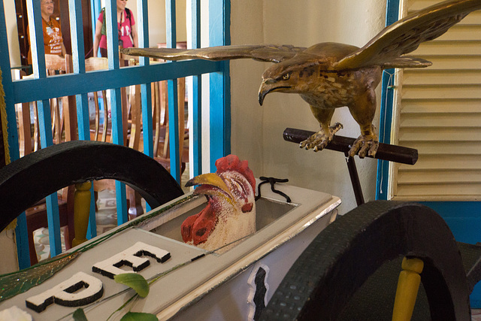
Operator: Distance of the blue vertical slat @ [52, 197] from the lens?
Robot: 97.1 inches.
